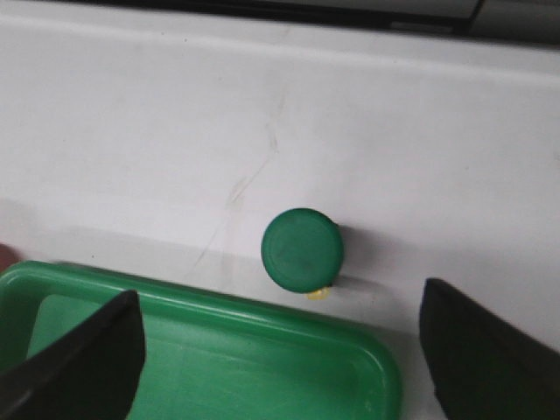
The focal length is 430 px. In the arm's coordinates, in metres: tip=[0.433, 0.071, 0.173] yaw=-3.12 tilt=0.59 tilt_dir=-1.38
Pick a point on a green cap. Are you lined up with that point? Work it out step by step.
Green cap: pixel (304, 249)
Going straight down, the gripper lands at: (315, 305)
Error right in the picture ≈ 0.000 m
Error up in the picture ≈ 0.026 m
Picture right, in the arm's axes = (cos(yaw), sin(yaw)) = (cos(-3.12), sin(-3.12)) = (-1.000, -0.022)
Picture up, in the arm's axes = (-sin(yaw), cos(yaw)) = (0.022, -1.000)
Move = error right × picture right + error up × picture up = 0.000 × (-1.000, -0.022) + 0.026 × (0.022, -1.000) = (0.001, -0.026) m
New position = tip + move = (0.433, 0.071) + (0.001, -0.026) = (0.434, 0.045) m
Length of the move = √(0.001² + (-0.026)²) = 0.026 m
Lined up (within 0.02 m)? 0.026 ≥ 0.02, so no
